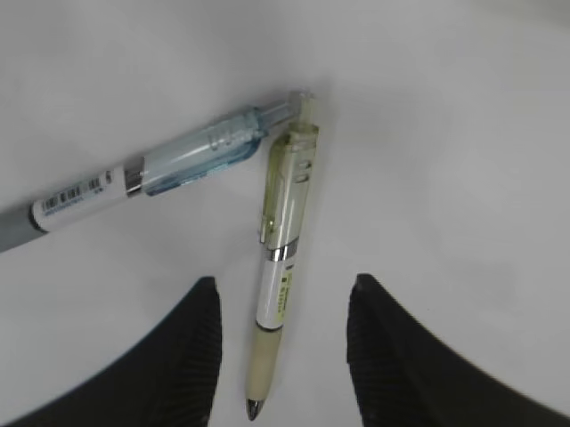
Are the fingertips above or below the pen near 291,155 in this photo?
below
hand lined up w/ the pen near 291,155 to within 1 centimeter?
no
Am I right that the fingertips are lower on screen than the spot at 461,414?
no
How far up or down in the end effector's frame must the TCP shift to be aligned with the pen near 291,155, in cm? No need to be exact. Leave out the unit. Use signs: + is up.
2
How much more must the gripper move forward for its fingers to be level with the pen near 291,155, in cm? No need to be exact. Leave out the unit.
5
